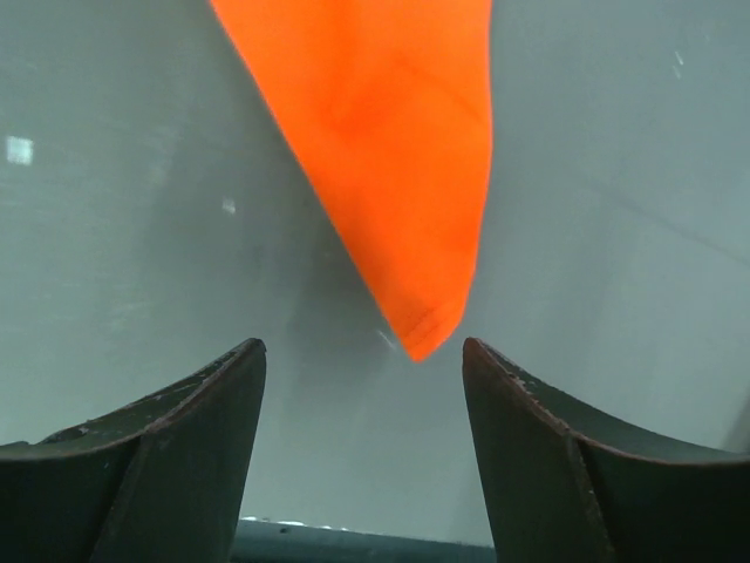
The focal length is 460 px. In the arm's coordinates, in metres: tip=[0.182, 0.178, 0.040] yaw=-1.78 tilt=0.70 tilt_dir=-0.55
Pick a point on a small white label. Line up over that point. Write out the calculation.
Small white label: pixel (19, 149)
Where the gripper would land: (342, 320)
Gap right in the picture: about -0.099 m
Gap up in the picture: about 0.061 m
Picture right, in the arm's axes = (cos(yaw), sin(yaw)) = (cos(-1.78), sin(-1.78)) = (-0.208, -0.978)
Picture up, in the arm's axes = (-sin(yaw), cos(yaw)) = (0.978, -0.208)
Move = gap right * picture right + gap up * picture up = -0.099 * (-0.208, -0.978) + 0.061 * (0.978, -0.208) = (0.080, 0.084) m
New position = tip + move = (0.182, 0.178) + (0.080, 0.084) = (0.262, 0.262) m
Distance to move = sqrt(0.080^2 + 0.084^2) = 0.116 m
Already lined up (within 0.02 m)? 0.116 >= 0.02, so no
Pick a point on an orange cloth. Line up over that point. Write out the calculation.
Orange cloth: pixel (373, 87)
Where the gripper would land: (342, 320)
Gap right in the picture: about 0.008 m
Gap up in the picture: about 0.083 m
Picture right, in the arm's axes = (cos(yaw), sin(yaw)) = (cos(-1.78), sin(-1.78)) = (-0.208, -0.978)
Picture up, in the arm's axes = (-sin(yaw), cos(yaw)) = (0.978, -0.208)
Move = gap right * picture right + gap up * picture up = 0.008 * (-0.208, -0.978) + 0.083 * (0.978, -0.208) = (0.080, -0.025) m
New position = tip + move = (0.182, 0.178) + (0.080, -0.025) = (0.262, 0.153) m
Distance to move = sqrt(0.080^2 + (-0.025)^2) = 0.084 m
Already lined up (within 0.02 m)? 0.084 >= 0.02, so no
